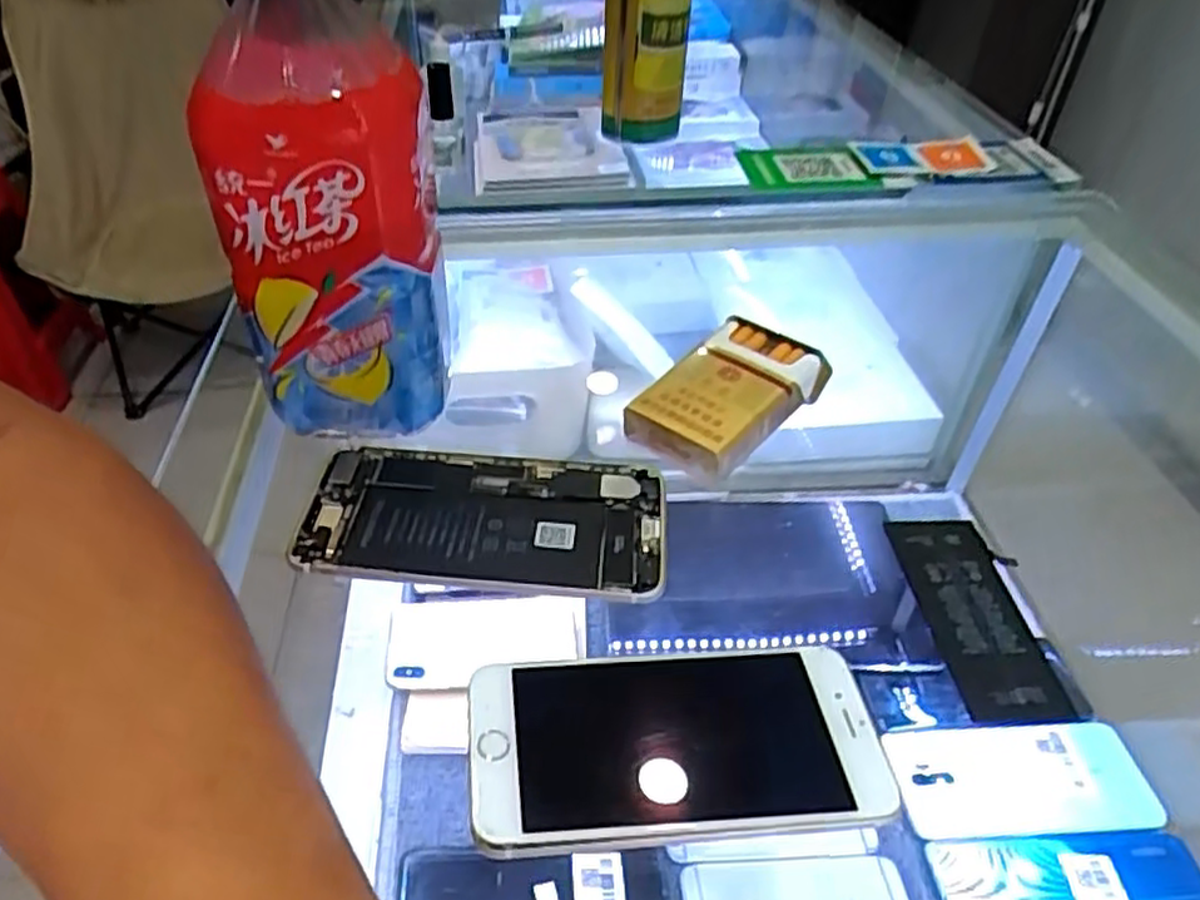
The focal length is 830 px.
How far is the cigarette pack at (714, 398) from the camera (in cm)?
40.8
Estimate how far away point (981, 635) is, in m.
0.32
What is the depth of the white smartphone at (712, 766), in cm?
27.5
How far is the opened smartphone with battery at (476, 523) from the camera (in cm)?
35.9
